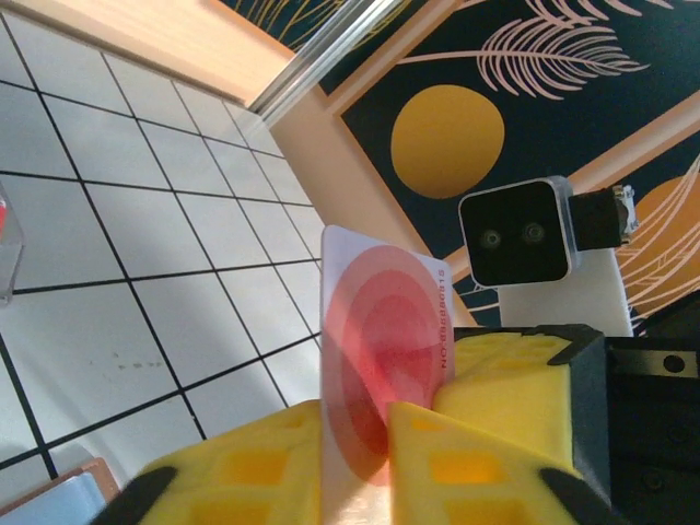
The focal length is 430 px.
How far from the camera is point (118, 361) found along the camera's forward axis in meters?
0.30

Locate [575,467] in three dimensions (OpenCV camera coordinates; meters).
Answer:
(0.057, 0.051, 0.107)

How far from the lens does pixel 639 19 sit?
0.56 meters

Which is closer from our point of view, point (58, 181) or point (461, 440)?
point (461, 440)

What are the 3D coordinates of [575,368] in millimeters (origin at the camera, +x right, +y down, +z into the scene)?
(61, 28, 115)

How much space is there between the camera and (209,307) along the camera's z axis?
40.3 centimetres

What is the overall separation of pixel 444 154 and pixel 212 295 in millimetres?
443

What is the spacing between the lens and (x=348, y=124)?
750 millimetres

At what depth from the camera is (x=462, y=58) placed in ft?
2.19

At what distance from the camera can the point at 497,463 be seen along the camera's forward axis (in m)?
0.07

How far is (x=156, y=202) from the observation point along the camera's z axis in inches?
16.81

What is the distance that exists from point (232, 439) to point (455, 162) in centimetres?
66.5

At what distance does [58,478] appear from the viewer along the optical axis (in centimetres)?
23.6

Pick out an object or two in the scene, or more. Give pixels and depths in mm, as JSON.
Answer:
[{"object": "wall panels", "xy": [569, 88], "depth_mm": 606}, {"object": "pink-white card", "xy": [377, 328], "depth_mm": 94}, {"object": "aluminium rail", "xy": [317, 60], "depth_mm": 739}]

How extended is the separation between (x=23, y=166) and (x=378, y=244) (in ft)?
1.17

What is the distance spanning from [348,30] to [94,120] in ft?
1.49

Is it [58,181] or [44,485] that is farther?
[58,181]

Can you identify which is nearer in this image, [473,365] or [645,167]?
[473,365]
